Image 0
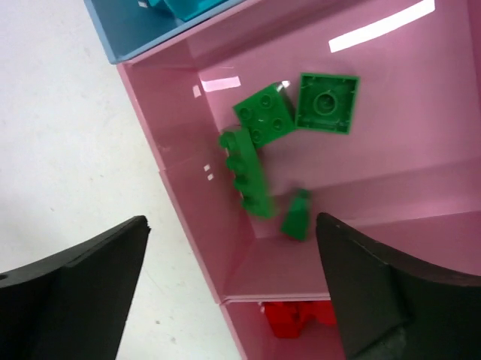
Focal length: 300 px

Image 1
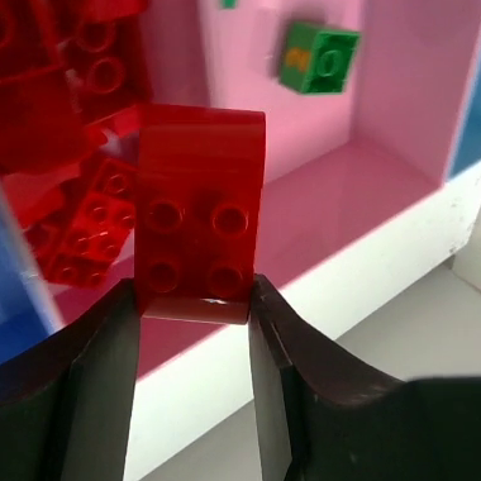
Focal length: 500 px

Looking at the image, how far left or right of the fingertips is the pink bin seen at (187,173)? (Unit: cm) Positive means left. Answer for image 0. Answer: 2.7
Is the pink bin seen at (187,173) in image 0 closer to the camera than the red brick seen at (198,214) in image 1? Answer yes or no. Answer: No.
